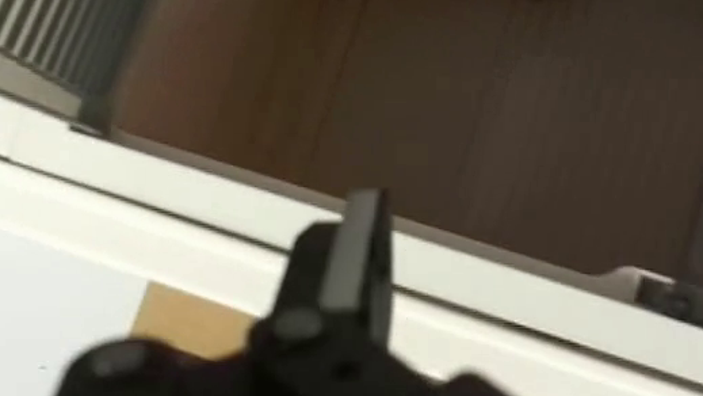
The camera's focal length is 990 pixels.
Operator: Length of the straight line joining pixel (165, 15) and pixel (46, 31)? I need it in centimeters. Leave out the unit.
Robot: 6
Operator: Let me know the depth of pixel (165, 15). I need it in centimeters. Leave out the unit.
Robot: 35
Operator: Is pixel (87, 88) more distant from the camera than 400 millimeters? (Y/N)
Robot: N.
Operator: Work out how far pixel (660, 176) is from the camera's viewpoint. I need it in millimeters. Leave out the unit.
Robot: 555
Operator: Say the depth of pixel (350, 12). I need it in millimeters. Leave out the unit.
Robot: 586
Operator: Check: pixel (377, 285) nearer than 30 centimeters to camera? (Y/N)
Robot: Y.
